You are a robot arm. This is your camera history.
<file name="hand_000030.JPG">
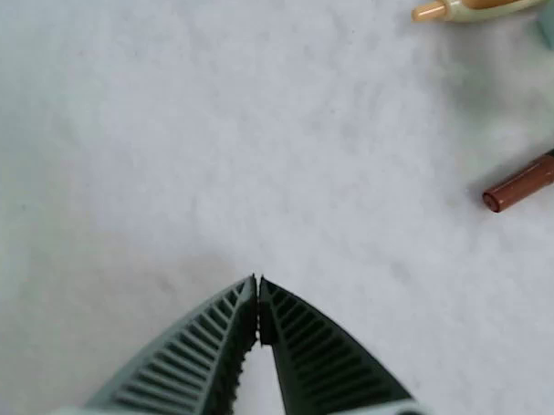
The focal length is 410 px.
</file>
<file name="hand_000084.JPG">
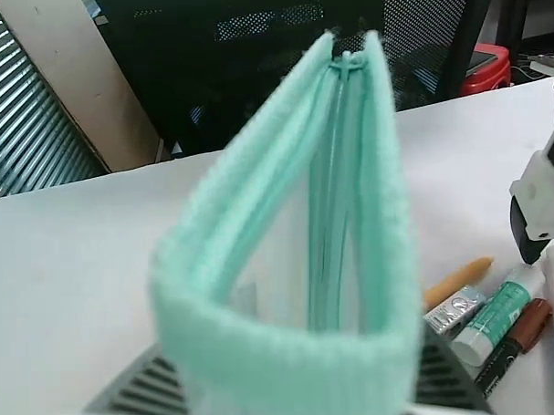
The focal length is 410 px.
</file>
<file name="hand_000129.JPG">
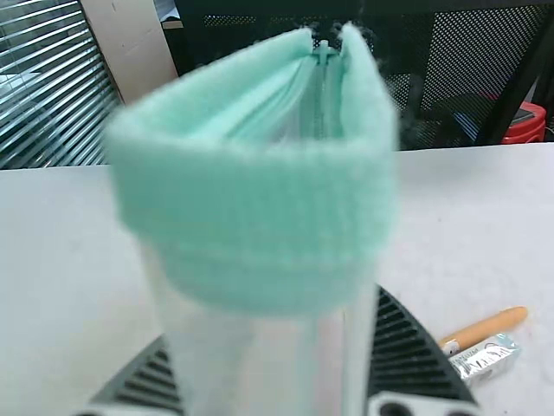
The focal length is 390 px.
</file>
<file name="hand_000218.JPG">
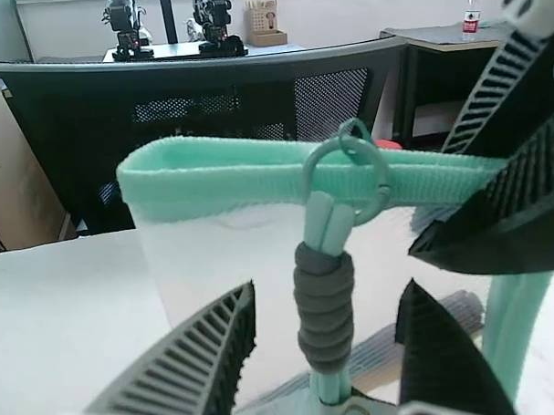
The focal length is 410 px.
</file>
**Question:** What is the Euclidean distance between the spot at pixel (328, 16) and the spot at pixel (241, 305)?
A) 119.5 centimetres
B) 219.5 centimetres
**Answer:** B) 219.5 centimetres

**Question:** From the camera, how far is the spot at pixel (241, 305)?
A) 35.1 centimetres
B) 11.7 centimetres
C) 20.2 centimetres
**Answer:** B) 11.7 centimetres

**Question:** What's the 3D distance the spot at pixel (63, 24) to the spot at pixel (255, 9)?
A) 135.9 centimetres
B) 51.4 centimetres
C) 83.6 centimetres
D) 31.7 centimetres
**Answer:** C) 83.6 centimetres

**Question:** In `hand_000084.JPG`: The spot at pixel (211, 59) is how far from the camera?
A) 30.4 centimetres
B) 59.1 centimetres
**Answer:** B) 59.1 centimetres

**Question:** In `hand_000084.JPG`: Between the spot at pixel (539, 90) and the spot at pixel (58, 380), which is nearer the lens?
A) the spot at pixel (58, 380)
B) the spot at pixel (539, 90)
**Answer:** A) the spot at pixel (58, 380)

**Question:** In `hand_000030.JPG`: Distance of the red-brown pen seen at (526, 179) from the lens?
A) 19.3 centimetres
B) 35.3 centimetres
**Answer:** A) 19.3 centimetres

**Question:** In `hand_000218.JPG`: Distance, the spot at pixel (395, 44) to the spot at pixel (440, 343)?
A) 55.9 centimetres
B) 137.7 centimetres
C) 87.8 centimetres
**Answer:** A) 55.9 centimetres

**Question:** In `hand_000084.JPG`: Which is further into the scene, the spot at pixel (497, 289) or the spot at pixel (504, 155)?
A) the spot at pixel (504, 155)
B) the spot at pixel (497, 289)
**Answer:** A) the spot at pixel (504, 155)

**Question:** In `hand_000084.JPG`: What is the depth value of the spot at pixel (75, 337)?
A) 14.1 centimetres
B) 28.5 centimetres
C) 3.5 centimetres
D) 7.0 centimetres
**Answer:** B) 28.5 centimetres

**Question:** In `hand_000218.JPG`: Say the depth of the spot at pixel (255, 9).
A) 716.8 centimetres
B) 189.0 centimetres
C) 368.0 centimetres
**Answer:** B) 189.0 centimetres

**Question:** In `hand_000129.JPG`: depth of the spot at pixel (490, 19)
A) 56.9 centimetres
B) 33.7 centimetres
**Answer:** A) 56.9 centimetres

